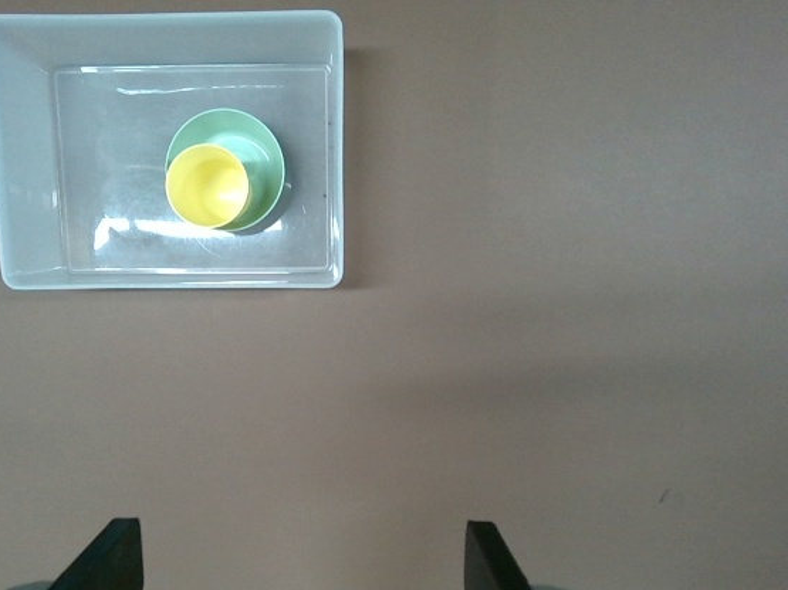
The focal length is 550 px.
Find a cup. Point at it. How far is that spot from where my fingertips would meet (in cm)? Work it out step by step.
Where the fingertips would meet: at (303, 554), depth: about 16.4 cm
Cup: at (234, 131), depth: about 57.9 cm
Ahead = object depth - fingertip depth = 57.9 - 16.4 = 41.5 cm
Right of the fingertips: about -9.9 cm
Down from the fingertips: about -29.0 cm
Straight-line distance = sqrt(ahead^2 + right^2 + down^2) = sqrt(41.5^2 + (-9.9)^2 + (-29.0)^2) = 51.6 cm
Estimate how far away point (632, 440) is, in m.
0.63
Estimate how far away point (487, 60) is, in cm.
57.0
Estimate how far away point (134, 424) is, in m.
0.63
